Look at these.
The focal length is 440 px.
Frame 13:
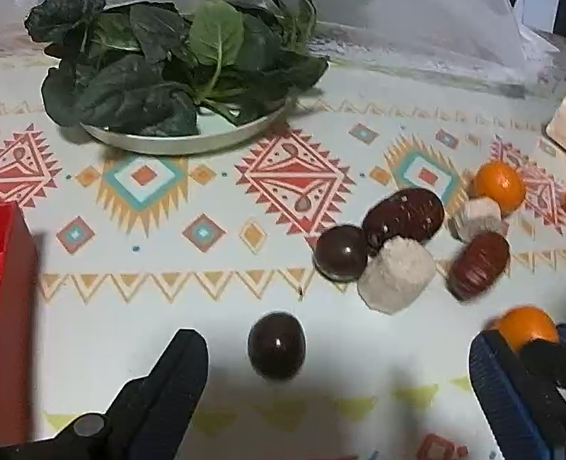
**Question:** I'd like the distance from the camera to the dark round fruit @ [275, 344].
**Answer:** 16.7 centimetres.

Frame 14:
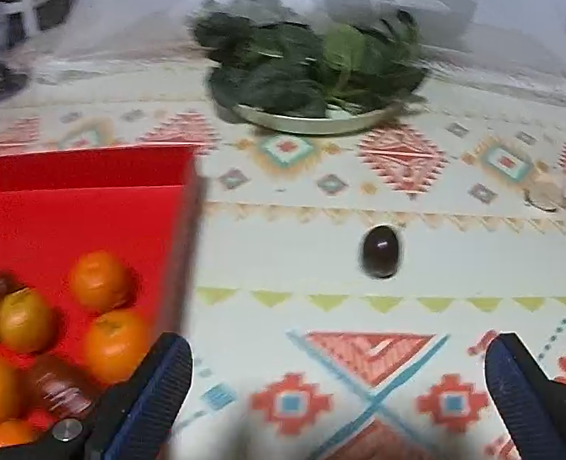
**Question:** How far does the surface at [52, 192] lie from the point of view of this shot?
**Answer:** 30.0 centimetres.

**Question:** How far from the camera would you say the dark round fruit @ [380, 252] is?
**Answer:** 23.5 centimetres.

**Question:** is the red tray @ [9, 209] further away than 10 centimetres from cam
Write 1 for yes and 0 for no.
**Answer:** 1

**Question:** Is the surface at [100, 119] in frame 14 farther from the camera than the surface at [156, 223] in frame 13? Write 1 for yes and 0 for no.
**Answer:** 1

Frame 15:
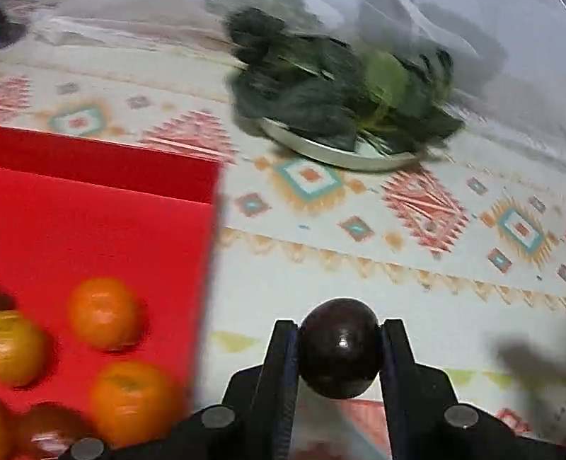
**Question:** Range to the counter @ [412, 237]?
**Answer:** 29.2 centimetres.

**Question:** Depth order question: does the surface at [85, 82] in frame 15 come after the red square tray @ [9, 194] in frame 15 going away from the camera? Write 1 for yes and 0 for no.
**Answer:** 1

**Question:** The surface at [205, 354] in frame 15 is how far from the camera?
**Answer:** 20.4 centimetres.

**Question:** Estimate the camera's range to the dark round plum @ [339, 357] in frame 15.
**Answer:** 11.2 centimetres.

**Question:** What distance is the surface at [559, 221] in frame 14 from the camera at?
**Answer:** 27.8 centimetres.

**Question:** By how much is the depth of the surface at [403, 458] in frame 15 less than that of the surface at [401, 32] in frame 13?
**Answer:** 28.7 centimetres.

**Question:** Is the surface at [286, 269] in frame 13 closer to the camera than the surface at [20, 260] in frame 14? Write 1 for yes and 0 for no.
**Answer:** 1

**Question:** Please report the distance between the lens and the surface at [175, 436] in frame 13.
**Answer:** 9.2 centimetres.

